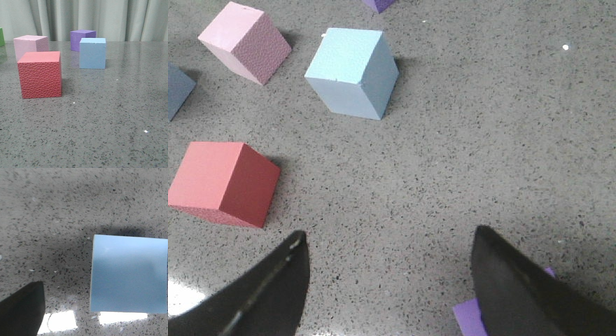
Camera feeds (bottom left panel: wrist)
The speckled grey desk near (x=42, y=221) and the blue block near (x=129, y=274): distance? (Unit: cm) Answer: 12 cm
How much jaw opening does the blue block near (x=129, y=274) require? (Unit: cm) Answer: 6 cm
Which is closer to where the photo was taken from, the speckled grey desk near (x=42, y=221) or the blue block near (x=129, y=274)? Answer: The blue block
